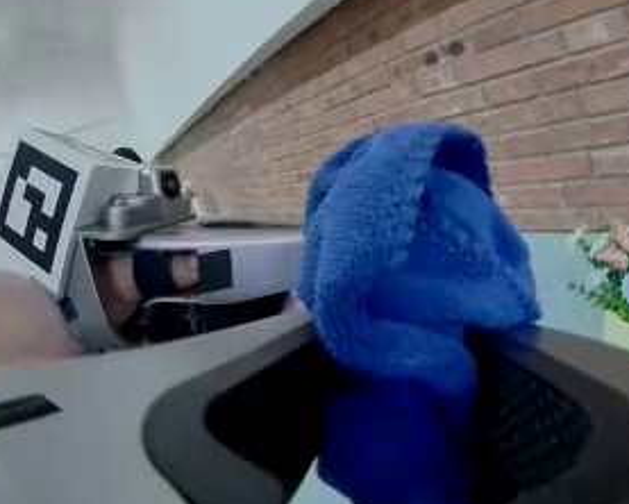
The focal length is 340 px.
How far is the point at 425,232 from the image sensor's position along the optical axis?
86 millimetres

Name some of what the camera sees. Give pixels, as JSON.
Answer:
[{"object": "cloth", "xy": [412, 250]}]

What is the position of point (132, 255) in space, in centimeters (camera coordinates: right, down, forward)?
(-9.0, 0.5, 17.3)

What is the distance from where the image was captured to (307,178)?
1363mm

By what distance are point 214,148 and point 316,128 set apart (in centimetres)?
124.4

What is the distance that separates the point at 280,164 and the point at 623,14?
136.0 centimetres

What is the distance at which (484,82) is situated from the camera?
0.575 m

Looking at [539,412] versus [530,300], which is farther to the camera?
[530,300]

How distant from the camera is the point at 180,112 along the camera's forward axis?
199.5cm

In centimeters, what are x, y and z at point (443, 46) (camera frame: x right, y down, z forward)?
(26.4, -43.1, 60.3)

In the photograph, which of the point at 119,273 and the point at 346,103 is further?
the point at 346,103

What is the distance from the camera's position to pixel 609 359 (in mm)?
63

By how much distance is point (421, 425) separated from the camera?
90mm

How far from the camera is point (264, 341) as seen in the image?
91 mm

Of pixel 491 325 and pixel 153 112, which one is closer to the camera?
pixel 491 325

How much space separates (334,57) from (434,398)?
1003 millimetres

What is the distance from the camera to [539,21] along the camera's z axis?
418 millimetres

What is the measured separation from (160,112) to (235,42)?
5.651 ft
